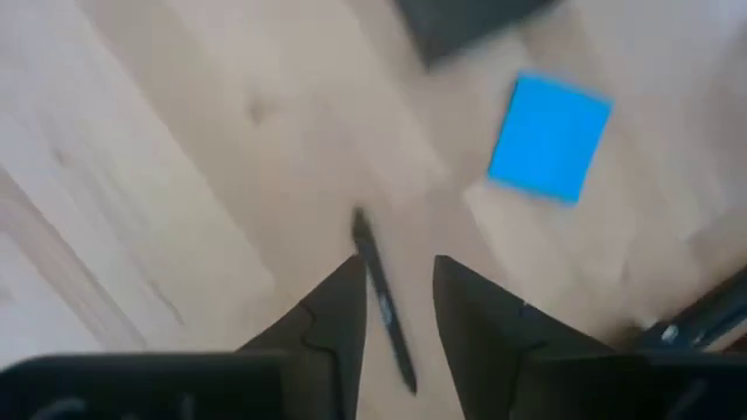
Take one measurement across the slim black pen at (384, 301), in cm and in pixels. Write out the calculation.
Real span: about 14.3 cm
Edge pixels: (355, 212), (415, 392)
Span in pixels = sqrt((415 - 355)^2 + (392 - 212)^2) = 190 px
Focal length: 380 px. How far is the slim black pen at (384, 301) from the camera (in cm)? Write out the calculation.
Distance from the camera = focal length * real span / span in pixels = 380 * 14.3 / 190 = 28.6 cm
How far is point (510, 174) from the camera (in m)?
0.269
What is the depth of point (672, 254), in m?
0.300
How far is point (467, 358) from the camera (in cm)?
7.9
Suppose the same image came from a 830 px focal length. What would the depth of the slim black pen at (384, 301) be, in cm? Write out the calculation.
Distance from the camera = focal length * real span / span in pixels = 830 * 14.3 / 190 = 62.5 cm
